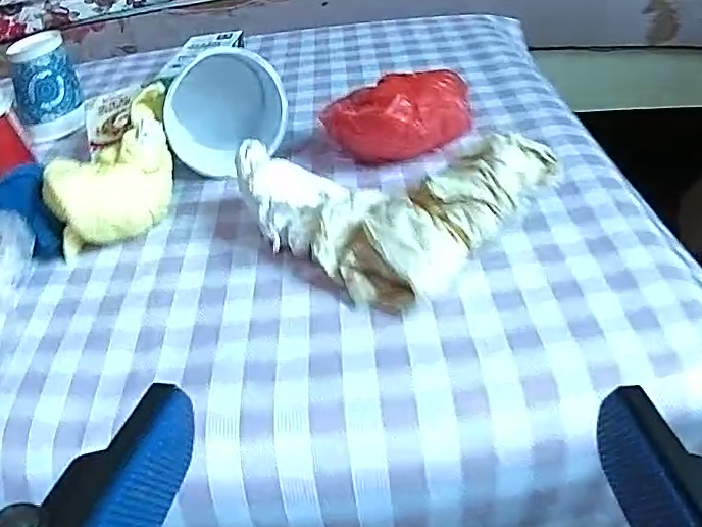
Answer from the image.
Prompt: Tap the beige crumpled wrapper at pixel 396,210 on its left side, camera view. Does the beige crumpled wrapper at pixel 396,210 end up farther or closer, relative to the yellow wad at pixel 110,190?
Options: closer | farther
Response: farther

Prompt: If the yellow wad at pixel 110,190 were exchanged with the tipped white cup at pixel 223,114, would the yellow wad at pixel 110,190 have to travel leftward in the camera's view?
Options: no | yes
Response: no

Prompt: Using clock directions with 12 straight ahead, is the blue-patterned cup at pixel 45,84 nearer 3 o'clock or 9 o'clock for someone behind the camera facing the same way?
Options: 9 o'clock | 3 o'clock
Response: 9 o'clock

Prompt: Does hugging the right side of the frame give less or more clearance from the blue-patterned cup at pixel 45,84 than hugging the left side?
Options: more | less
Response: more

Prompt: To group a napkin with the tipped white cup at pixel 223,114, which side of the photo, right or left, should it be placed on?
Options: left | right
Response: left

